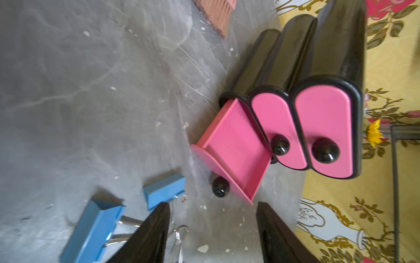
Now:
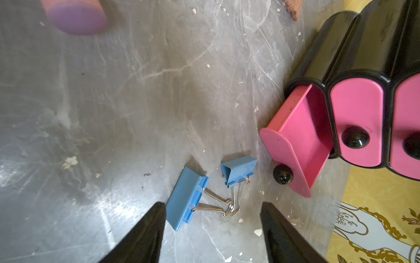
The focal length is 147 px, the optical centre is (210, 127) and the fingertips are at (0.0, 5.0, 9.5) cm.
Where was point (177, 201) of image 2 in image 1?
[76, 241]
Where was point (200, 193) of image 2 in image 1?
[115, 225]
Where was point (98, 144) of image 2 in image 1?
out of view
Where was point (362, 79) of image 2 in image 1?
[269, 94]
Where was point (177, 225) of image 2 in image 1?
out of view
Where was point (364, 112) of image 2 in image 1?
[280, 122]
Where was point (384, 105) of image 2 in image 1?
[292, 116]
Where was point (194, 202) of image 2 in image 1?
[108, 235]
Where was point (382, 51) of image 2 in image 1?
[289, 67]
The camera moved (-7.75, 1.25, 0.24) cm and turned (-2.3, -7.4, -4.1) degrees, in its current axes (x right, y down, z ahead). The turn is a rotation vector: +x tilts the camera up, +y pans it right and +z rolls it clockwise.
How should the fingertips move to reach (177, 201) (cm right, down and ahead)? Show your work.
Match in image 1: (76, 241)
Lens distortion: small
Corrected for the turn = (76, 241) rotated by (2.3, 7.4, 4.1) degrees = (104, 213)
Parallax in x = 104 - 177 = -73 px
Pixels from centre = 104 - 210 = -106 px
Depth = (focal length · move right - pixels from centre · move ahead) / parallax = (147 · (-7.75) - (-106) · 0.24) / (-73) = (-1139.25 - (-25.44)) / (-73) = -1113.81 / (-73) = 15.3 cm
Right of the camera ≈ -3.5 cm
Down from the camera ≈ 7.2 cm
From the fingertips = (right, down, depth) - fingertips = (-3.5, 7.2, 15.3) - (0.0, 5.0, 9.5) = (-3.5, 2.2, 5.8) cm
Would the fingertips close on that exact spot? no
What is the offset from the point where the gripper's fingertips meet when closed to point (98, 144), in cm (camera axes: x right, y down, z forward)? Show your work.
Match in image 1: out of view, so can't triangulate
Depth ≈ 11.3 cm
Right of the camera = (x - centre x) · depth / focal length = (98 - 210) · 11.3 / 147 = -8.6 cm
Down from the camera = (y - centre y) · depth / focal length = (144 - 127) · 11.3 / 147 = 1.3 cm
From the fingertips = (right, down, depth) - fingertips = (-8.6, 1.3, 11.3) - (0.0, 5.0, 9.5) = (-8.6, -3.7, 1.8) cm
Would the fingertips close on that exact spot? no
